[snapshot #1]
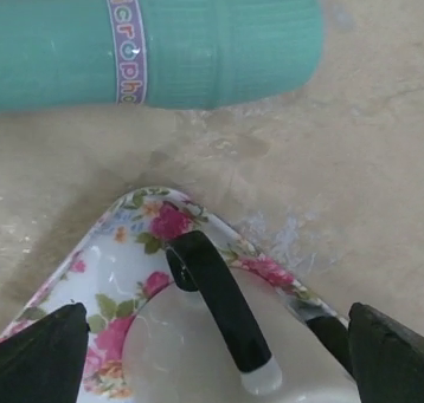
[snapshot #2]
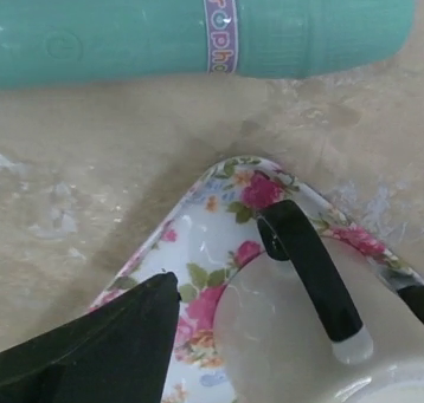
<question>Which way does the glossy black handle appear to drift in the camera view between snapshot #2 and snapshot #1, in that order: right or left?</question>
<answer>Left</answer>
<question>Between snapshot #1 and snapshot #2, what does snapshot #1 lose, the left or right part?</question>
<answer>Left</answer>
